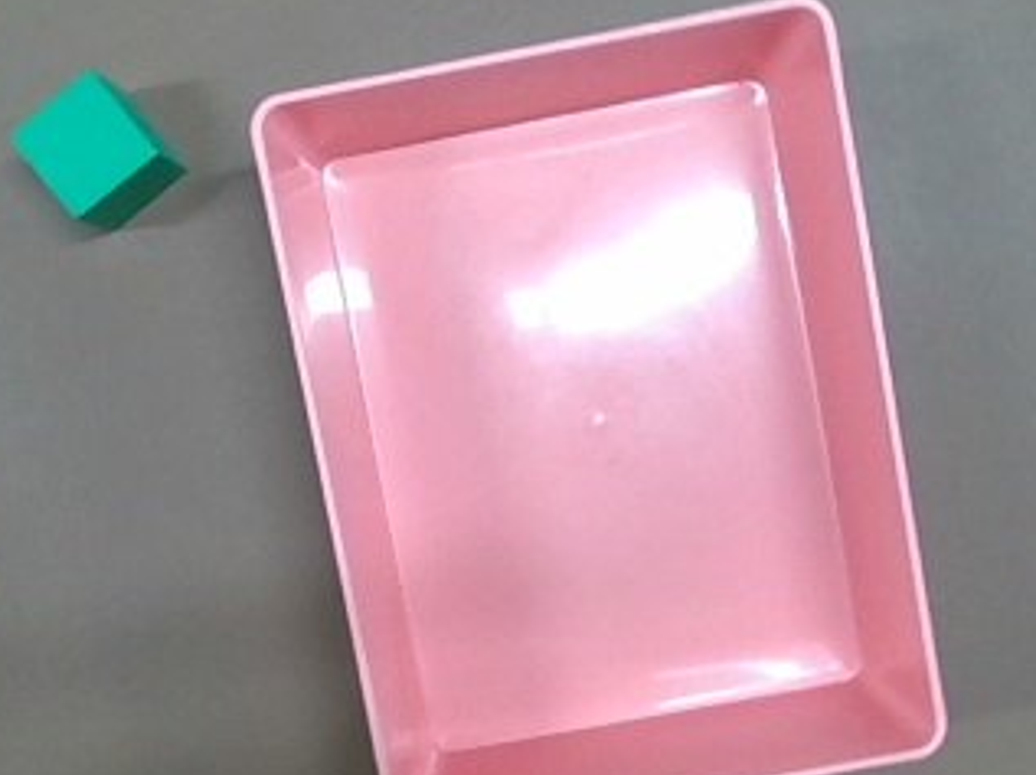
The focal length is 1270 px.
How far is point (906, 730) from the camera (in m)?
0.55
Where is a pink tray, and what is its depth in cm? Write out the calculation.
Position in the image: (874, 449)
Edges: (322, 480), (887, 372)
Size in the image = √((887 − 322)² + (480 − 372)²) = 575 px
Real size ≈ 24.3 cm
Distance from the camera = focal length × real size / size in the image = 1270 × 24.3 / 575 = 53.7 cm
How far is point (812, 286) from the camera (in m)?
0.59
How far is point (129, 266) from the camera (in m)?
0.61
